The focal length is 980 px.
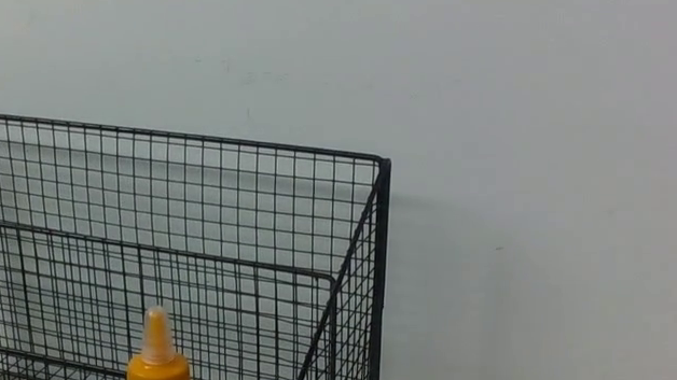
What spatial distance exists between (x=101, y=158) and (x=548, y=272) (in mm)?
328

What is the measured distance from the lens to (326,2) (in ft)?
2.072

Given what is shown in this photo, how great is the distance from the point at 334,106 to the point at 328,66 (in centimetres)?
2.7

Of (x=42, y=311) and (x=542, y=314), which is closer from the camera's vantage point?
(x=542, y=314)

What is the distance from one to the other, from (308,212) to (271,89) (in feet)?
0.292

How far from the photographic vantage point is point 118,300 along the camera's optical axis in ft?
2.464

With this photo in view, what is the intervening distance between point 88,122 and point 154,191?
0.231 feet

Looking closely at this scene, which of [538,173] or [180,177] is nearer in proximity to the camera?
[538,173]

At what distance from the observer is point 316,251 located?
0.691 metres

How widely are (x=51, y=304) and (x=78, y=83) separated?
0.187m

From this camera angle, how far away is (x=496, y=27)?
1.991ft

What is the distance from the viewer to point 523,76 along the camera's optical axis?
2.010 feet

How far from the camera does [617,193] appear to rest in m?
0.620

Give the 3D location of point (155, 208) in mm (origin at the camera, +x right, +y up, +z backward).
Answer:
(-135, -13, -719)

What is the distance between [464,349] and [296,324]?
119mm

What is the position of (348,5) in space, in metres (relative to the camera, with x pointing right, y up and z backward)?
(0.006, 0.115, -0.628)

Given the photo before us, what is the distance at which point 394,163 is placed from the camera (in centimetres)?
65.5

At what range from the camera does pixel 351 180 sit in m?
0.665

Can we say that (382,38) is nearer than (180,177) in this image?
Yes

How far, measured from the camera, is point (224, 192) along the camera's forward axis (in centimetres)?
69.8

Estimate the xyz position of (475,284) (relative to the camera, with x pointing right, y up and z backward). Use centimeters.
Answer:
(9.2, -6.4, -67.0)
